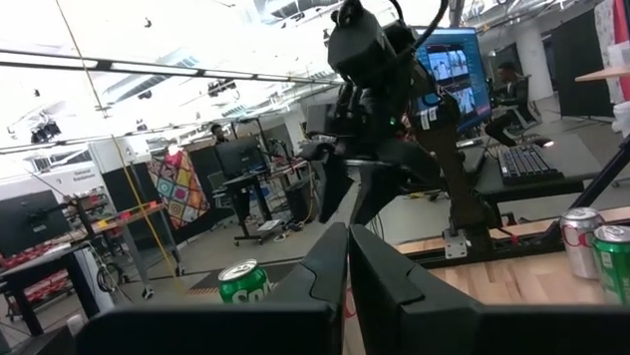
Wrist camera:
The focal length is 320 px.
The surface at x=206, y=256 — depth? 446.9 cm
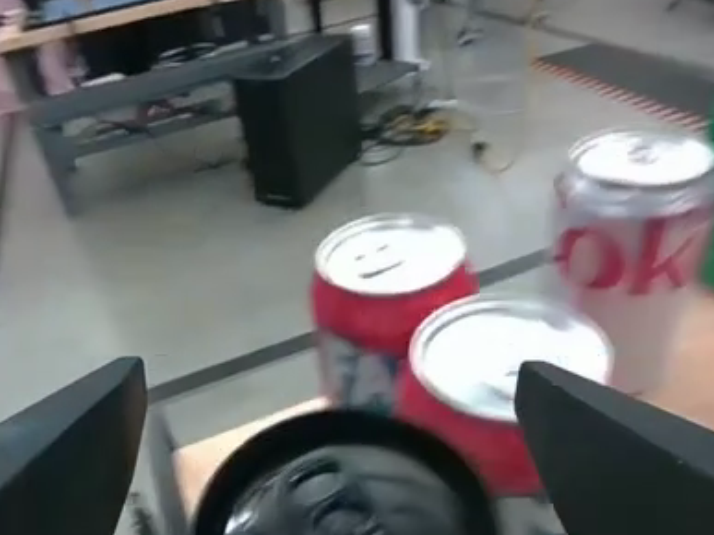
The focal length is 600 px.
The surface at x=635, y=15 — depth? 402.5 cm
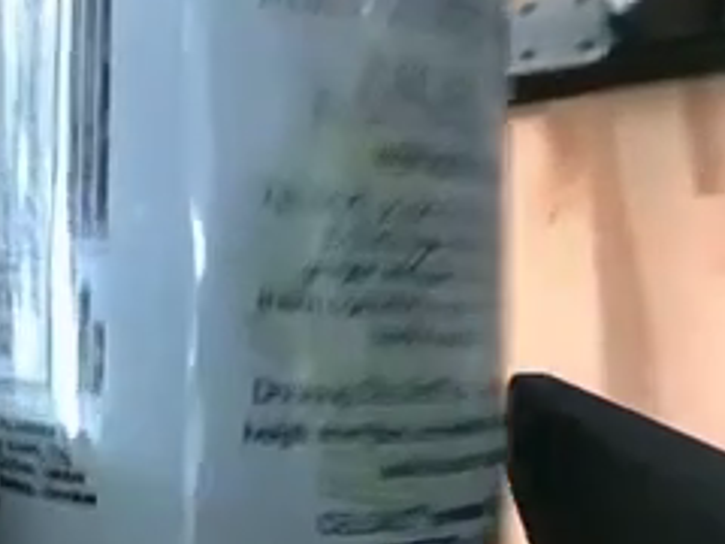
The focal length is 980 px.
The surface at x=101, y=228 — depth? 7.9 cm
